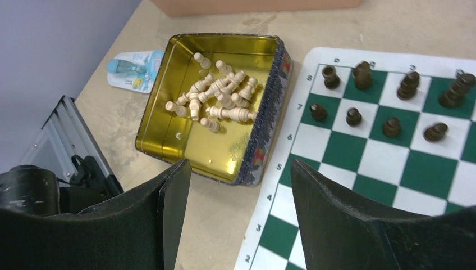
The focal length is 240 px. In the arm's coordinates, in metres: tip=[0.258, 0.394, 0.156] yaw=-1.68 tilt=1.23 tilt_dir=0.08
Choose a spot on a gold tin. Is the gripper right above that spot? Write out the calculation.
Gold tin: at (227, 154)
Spot straight below the gripper: (301, 184)
Gap right in the picture ≈ -0.092 m
Gap up in the picture ≈ 0.042 m
Picture right, in the arm's axes = (cos(yaw), sin(yaw)) = (cos(-1.68), sin(-1.68)) = (-0.109, -0.994)
Picture up, in the arm's axes = (-sin(yaw), cos(yaw)) = (0.994, -0.109)
Move = gap right × picture right + gap up × picture up = -0.092 × (-0.109, -0.994) + 0.042 × (0.994, -0.109) = (0.052, 0.087) m
Goal = tip + move = (0.258, 0.394) + (0.052, 0.087) = (0.310, 0.481) m
Length of the move = √(0.052² + 0.087²) = 0.101 m
Lined up (within 0.02 m)? 0.101 ≥ 0.02, so no
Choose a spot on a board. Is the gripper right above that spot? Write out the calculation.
Board: at (410, 172)
Spot straight below the gripper: (301, 184)
Gap right in the picture ≈ 0.103 m
Gap up in the picture ≈ 0.005 m
Picture right, in the arm's axes = (cos(yaw), sin(yaw)) = (cos(-1.68), sin(-1.68)) = (-0.109, -0.994)
Picture up, in the arm's axes = (-sin(yaw), cos(yaw)) = (0.994, -0.109)
Move = gap right × picture right + gap up × picture up = 0.103 × (-0.109, -0.994) + 0.005 × (0.994, -0.109) = (-0.006, -0.103) m
Goal = tip + move = (0.258, 0.394) + (-0.006, -0.103) = (0.252, 0.291) m
Length of the move = √((-0.006)² + (-0.103)²) = 0.103 m
Lined up (within 0.02 m)? 0.103 ≥ 0.02, so no
